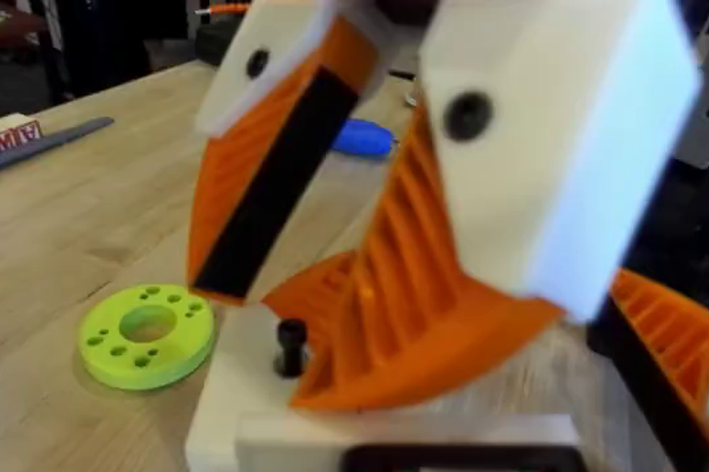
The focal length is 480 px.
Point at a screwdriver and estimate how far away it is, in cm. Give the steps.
Position in the image: (365, 137)
Opposite edges: (361, 156), (368, 121)
Apparent size = sqrt((368 - 361)^2 + (156 - 121)^2) = 36 px
Actual size: about 4.5 cm
Depth = focal length * actual size / apparent size = 480 * 4.5 / 36 = 60.0 cm
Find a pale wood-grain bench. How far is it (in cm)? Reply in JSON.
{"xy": [13, 267], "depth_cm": 39.7}
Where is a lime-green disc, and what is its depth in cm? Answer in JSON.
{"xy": [147, 336], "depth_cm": 35.1}
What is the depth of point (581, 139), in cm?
8.2
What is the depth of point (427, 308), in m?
0.101
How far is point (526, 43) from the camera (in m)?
0.090
